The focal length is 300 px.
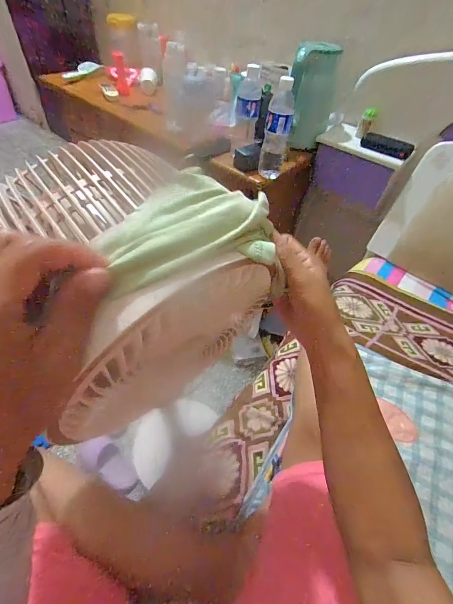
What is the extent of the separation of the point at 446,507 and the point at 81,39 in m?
2.15

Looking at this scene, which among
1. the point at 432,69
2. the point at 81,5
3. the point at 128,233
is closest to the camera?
the point at 128,233

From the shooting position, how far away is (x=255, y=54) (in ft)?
3.19

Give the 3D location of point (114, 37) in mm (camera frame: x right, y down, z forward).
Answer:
(-441, -1038, 1166)

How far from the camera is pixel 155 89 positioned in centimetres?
108.6

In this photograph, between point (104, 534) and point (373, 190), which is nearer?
point (104, 534)

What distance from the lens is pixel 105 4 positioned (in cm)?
116.6

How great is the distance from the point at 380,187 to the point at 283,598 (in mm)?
919

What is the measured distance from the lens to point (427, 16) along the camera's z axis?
0.76 m

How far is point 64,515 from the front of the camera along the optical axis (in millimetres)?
416

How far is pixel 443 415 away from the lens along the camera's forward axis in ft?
1.98

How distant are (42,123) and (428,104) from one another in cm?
213.0

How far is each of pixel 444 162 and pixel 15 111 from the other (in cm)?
246.5

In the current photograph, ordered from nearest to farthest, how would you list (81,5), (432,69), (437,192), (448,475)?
(448,475), (432,69), (437,192), (81,5)

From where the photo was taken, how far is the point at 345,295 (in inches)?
33.00

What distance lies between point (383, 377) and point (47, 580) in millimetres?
667

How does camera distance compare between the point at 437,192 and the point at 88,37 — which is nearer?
the point at 437,192

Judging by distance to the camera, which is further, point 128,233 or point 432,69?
point 432,69

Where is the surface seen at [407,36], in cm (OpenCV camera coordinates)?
(48.7, -71.6, 80.0)

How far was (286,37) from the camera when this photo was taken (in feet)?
2.91

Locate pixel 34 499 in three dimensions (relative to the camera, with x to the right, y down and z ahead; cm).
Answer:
(-26.0, 26.9, 40.4)

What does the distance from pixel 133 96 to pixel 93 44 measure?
70.6 cm

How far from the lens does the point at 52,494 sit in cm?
42.1
